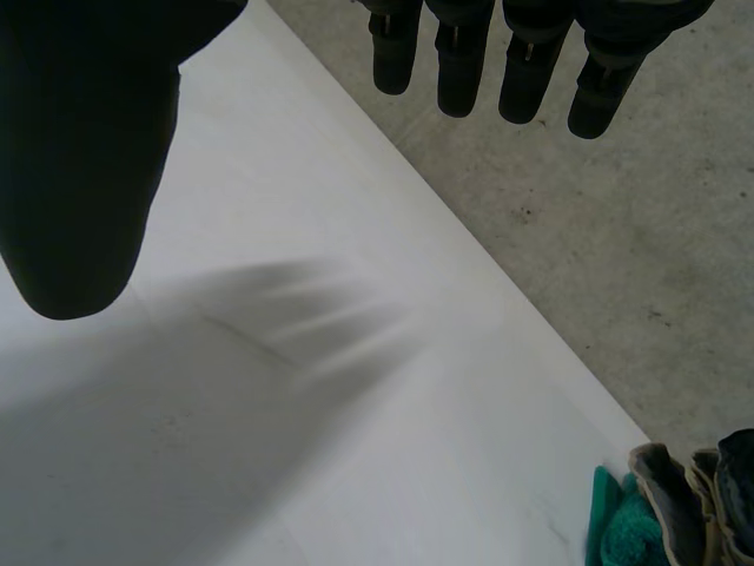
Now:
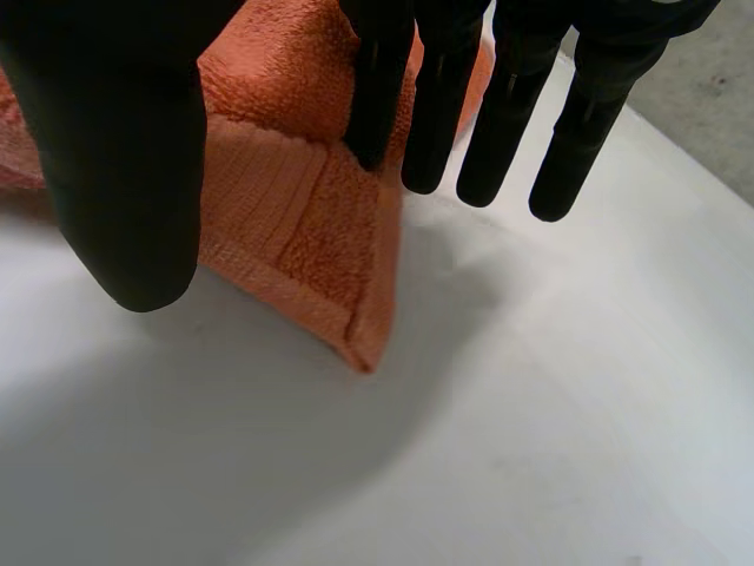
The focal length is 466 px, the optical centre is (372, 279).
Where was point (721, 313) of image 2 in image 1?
[500, 441]
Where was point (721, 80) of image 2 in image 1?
[528, 211]
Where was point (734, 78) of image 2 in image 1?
[537, 212]
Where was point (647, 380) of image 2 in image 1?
[408, 537]
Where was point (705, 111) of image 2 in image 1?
[515, 234]
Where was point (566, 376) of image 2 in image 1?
[313, 549]
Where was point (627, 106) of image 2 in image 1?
[456, 219]
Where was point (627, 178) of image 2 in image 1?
[438, 295]
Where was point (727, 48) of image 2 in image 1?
[532, 187]
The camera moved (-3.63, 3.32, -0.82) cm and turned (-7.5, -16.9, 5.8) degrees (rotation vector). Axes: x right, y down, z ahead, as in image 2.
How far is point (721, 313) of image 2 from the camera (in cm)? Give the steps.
In image 1: (500, 441)
Lens distortion: small
Corrected for the turn = (500, 441) rotated by (7.5, 16.9, -5.8) degrees = (673, 370)
Disparity in y = 370 − 313 = 57 px
Pixels from centre = 370 − 279 = 91 px
Depth = (focal length × move down − pixels from centre × move ahead) / disparity = (466 × 3.32 − 91 × (-0.82)) / 57 = (1547.12 − (-74.62)) / 57 = 1621.74 / 57 = 28.5 cm
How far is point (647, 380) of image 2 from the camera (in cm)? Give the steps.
In image 1: (408, 537)
Lens distortion: small
Corrected for the turn = (408, 537) rotated by (7.5, 16.9, -5.8) degrees = (571, 466)
Disparity in y = 466 − 380 = 86 px
Pixels from centre = 466 − 279 = 187 px
Depth = (focal length × move down − pixels from centre × move ahead) / disparity = (466 × 3.32 − 187 × (-0.82)) / 86 = (1547.12 − (-153.34)) / 86 = 1700.46 / 86 = 19.8 cm
